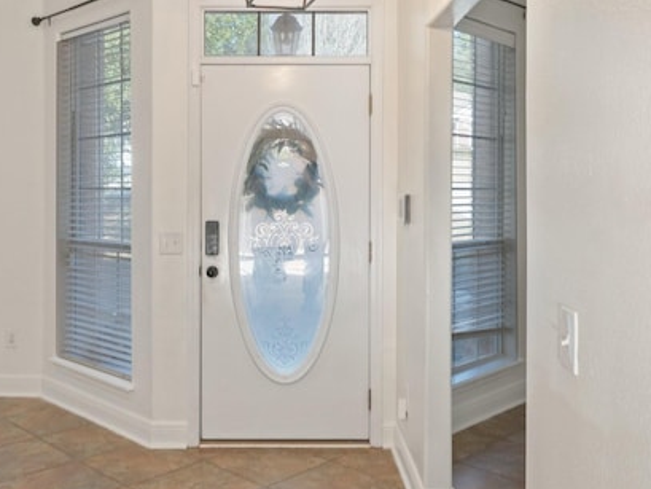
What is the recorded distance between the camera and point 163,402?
3.50 meters

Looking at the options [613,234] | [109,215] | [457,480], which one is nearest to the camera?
[613,234]

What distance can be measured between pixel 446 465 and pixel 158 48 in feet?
7.66

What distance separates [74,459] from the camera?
3306 mm

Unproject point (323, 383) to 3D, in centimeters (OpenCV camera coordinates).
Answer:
(-1, 69, 353)

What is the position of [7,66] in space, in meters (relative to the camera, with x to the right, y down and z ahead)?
(-1.99, -1.11, 4.16)

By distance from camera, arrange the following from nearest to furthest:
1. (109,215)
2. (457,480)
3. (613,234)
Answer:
(613,234)
(457,480)
(109,215)

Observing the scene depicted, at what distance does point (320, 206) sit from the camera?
350 cm

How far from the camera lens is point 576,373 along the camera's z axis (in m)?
1.35

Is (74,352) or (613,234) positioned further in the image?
(74,352)

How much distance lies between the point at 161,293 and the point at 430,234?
1.45 meters

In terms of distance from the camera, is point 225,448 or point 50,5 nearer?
point 225,448

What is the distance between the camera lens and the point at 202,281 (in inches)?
137

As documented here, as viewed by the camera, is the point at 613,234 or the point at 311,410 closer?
the point at 613,234

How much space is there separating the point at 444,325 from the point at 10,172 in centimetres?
292

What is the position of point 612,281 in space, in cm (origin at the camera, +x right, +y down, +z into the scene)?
(48, 6, 119)

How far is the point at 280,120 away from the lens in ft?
11.3

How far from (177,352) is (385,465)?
1149mm

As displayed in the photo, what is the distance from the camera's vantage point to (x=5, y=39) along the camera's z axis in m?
4.16

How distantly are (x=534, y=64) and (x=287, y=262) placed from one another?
211cm

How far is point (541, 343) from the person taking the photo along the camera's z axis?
1.56m

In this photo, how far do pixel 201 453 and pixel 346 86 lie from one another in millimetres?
1945

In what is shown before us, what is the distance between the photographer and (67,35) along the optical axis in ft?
13.2
